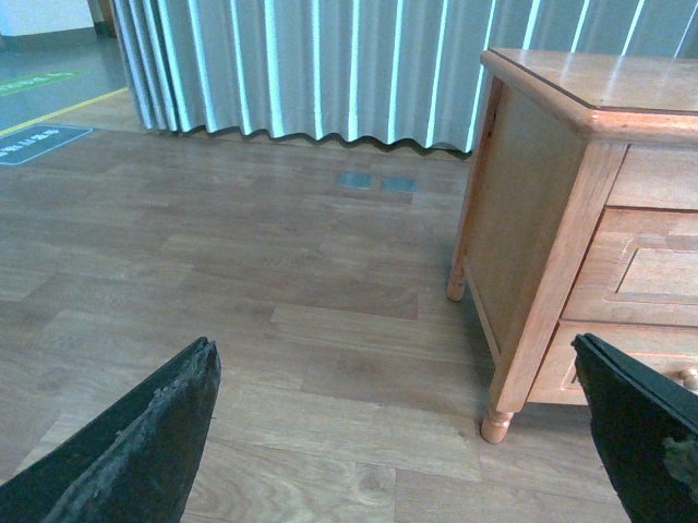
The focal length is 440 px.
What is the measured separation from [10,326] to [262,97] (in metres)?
1.304

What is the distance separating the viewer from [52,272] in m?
1.027

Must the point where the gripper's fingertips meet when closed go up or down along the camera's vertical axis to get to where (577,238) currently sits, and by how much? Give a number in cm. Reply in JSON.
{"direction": "up", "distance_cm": 4.9}

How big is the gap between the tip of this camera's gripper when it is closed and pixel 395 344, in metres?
0.779

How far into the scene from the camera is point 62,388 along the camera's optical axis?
0.745m

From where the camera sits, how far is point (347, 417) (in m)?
0.714

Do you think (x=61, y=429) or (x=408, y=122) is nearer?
(x=61, y=429)

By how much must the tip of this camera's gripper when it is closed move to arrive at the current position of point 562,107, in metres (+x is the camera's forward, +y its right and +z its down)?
(0.298, 0.188, -0.167)

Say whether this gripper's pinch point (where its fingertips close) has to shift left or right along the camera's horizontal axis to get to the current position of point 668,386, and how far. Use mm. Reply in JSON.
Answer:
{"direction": "right", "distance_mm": 48}

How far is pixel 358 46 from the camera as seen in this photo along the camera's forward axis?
1.677m

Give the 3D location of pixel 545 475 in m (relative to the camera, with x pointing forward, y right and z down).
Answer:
(0.636, 0.290, 0.307)

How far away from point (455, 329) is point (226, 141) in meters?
1.448

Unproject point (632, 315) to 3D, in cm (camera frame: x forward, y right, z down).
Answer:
(49.4, 32.4, 5.5)

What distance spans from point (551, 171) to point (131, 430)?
0.491m

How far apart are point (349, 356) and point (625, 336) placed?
1.535ft

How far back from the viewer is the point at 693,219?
1.401 ft

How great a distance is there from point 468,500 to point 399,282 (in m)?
0.536

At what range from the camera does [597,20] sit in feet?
4.921

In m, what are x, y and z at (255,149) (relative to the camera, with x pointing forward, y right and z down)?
(1.842, -0.394, -0.501)

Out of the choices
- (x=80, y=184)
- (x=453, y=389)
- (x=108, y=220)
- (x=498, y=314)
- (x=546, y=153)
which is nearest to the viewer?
(x=546, y=153)

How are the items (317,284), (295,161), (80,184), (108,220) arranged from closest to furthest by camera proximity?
(317,284)
(108,220)
(80,184)
(295,161)

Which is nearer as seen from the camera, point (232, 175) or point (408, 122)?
point (232, 175)

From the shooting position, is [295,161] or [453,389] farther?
[295,161]

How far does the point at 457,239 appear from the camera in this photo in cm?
94.7

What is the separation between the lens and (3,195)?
4.528 ft

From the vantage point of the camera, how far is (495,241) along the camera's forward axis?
2.287ft

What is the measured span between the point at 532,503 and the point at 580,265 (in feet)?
1.173
